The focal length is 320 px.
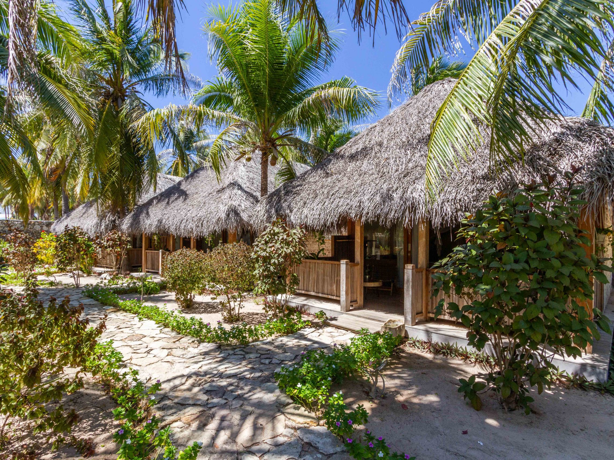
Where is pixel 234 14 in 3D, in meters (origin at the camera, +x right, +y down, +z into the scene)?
(-1.76, -5.20, 7.74)

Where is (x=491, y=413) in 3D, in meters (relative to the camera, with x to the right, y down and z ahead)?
(1.83, 1.83, 3.28)

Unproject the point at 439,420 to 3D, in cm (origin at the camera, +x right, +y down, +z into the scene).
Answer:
(127, 183, 314)

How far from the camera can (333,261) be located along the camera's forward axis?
7369 millimetres

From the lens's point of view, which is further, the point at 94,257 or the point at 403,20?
the point at 94,257

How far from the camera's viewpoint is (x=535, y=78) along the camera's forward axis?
9.23 ft

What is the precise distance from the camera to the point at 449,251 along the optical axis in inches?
328

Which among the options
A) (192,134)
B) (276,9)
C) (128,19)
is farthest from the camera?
(192,134)

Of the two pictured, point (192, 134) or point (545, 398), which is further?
point (192, 134)

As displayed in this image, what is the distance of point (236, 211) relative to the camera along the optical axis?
9.46 metres

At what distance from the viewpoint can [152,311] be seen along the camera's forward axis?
21.3 feet

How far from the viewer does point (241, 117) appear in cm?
927

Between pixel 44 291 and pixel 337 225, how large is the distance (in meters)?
8.69

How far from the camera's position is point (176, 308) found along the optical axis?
7362mm

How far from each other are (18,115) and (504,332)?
9.96 m

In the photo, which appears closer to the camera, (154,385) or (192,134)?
(154,385)

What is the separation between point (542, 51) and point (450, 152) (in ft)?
3.49

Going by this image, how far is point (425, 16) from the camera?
16.3 feet

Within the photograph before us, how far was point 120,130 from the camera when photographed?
1138 cm

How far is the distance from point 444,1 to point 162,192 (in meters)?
12.4

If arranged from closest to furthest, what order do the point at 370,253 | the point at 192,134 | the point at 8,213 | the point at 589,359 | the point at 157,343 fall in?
the point at 589,359
the point at 157,343
the point at 370,253
the point at 192,134
the point at 8,213

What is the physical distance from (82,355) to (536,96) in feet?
15.3

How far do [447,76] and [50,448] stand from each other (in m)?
14.6
